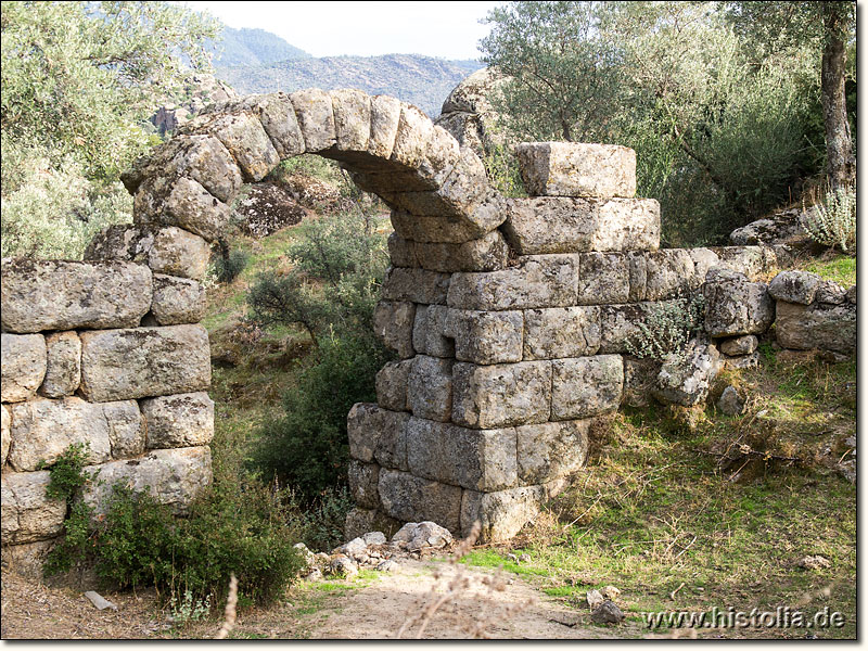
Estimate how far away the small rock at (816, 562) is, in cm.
677.7
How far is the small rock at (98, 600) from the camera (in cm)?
593.8
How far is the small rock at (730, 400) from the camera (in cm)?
860.9
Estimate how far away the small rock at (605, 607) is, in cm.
627.0
